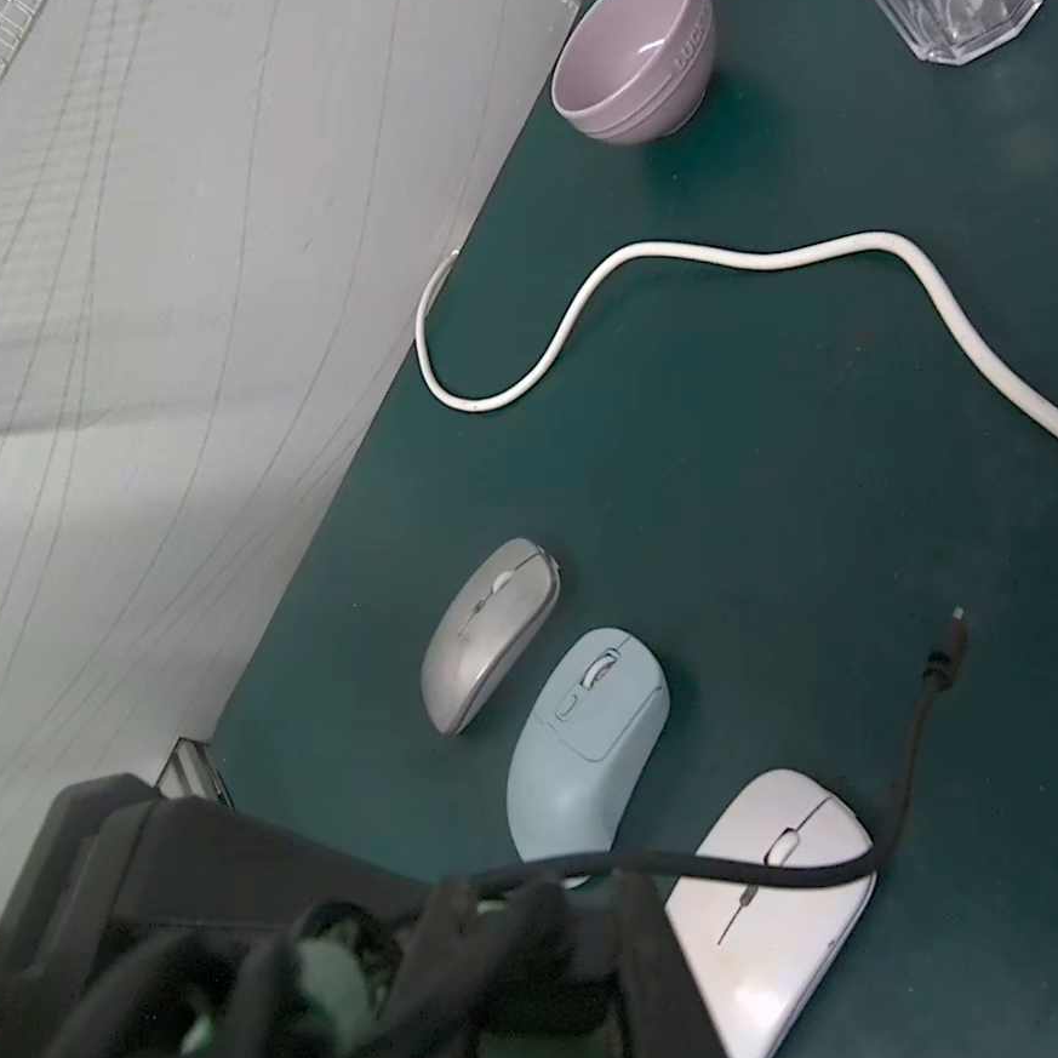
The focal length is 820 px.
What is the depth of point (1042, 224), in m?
0.345
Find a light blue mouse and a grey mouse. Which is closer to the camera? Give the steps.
Light blue mouse: pixel (599, 711), depth ≈ 36.4 cm
Grey mouse: pixel (502, 606), depth ≈ 44.7 cm
Comparison: 36.4 < 44.7
Closer to the camera: light blue mouse
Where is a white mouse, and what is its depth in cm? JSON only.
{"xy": [761, 939], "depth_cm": 28.7}
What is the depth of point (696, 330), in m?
0.463
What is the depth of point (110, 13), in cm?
56.2
